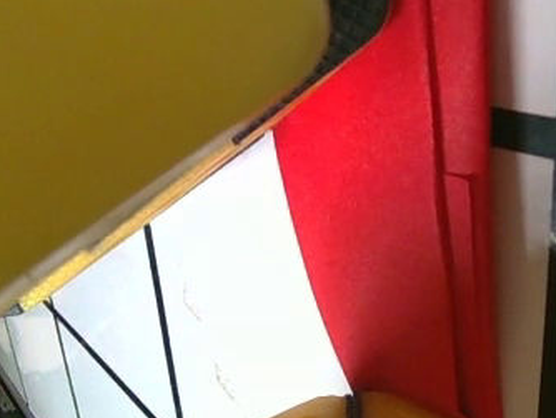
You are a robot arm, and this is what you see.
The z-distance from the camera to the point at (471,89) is 6.3 centimeters.
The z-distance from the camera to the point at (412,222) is 7.5 centimeters.
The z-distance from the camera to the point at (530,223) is 6.3 centimeters.
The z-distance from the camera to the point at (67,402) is 27.4 centimeters.
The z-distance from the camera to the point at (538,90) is 5.8 centimeters.
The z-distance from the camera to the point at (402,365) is 8.4 centimeters.
